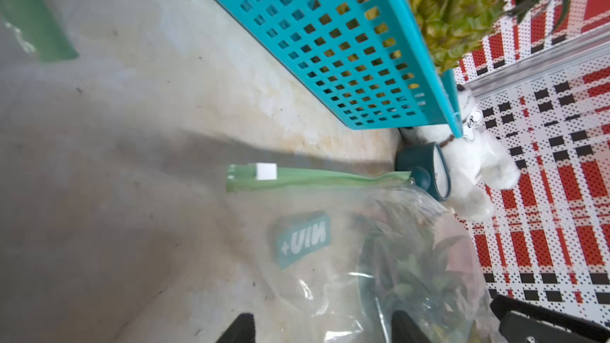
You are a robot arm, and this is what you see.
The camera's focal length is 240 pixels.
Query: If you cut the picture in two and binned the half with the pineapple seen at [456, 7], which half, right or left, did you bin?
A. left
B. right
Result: B.
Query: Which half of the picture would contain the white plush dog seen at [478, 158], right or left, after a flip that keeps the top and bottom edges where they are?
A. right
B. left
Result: B.
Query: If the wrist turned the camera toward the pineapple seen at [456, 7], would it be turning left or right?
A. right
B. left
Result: A.
